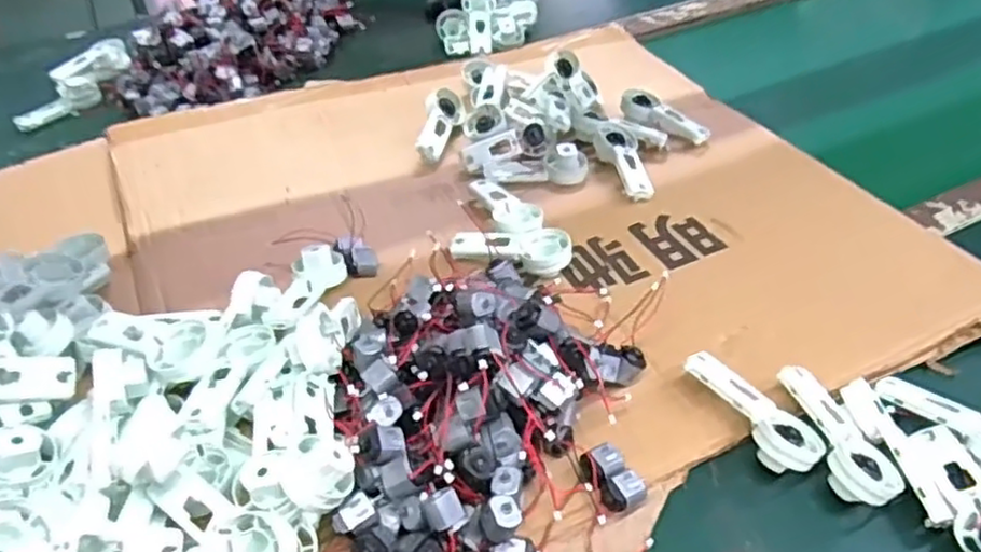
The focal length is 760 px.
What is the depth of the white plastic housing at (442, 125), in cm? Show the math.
Edge pixels: (454, 92), (419, 153)
Real span ≈ 6.7 cm
Span in the image = √((454 - 419)² + (153 - 92)²) = 70 px
Distance from the camera = focal length × real span / span in the image = 760 × 6.7 / 70 = 72.7 cm
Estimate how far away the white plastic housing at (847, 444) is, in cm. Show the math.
Edge pixels: (776, 375), (888, 503)
Real span ≈ 10.3 cm
Span in the image = √((888 - 776)² + (503 - 375)²) = 170 px
Distance from the camera = focal length × real span / span in the image = 760 × 10.3 / 170 = 46.0 cm
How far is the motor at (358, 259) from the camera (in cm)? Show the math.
Edge pixels: (345, 236), (371, 277)
Real span ≈ 3.7 cm
Span in the image = √((371 - 345)² + (277 - 236)²) = 49 px
Distance from the camera = focal length × real span / span in the image = 760 × 3.7 / 49 = 57.4 cm
